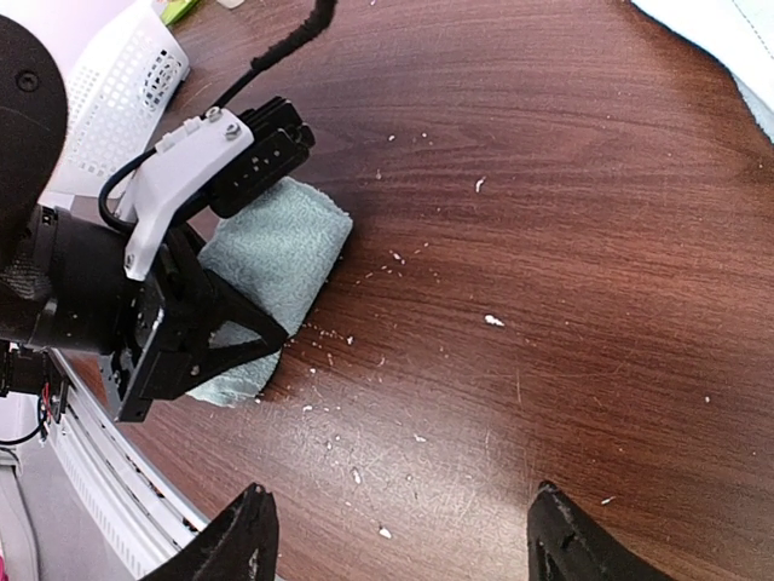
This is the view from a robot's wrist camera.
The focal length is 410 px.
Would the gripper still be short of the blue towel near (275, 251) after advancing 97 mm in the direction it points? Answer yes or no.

yes

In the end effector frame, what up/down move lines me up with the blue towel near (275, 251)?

25 mm up

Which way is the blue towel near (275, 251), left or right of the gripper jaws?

left

